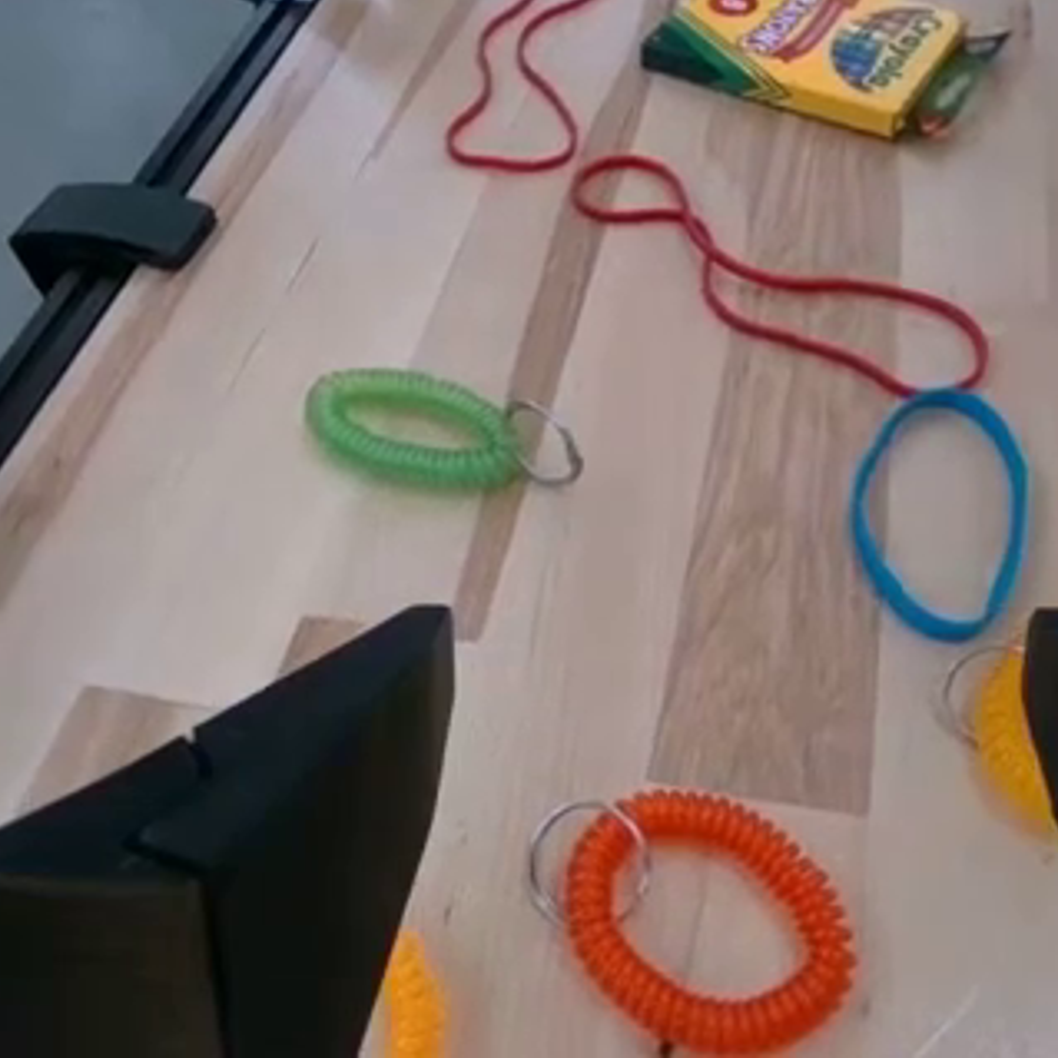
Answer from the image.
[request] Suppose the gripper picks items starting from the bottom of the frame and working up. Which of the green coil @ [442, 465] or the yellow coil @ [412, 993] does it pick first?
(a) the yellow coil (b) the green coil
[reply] a
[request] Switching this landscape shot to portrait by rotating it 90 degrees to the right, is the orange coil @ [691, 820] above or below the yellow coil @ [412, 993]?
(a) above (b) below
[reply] b
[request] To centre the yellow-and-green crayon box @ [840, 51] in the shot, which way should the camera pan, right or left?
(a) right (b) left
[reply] a
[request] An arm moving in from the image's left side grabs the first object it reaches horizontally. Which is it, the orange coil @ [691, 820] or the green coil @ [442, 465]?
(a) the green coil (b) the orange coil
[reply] a
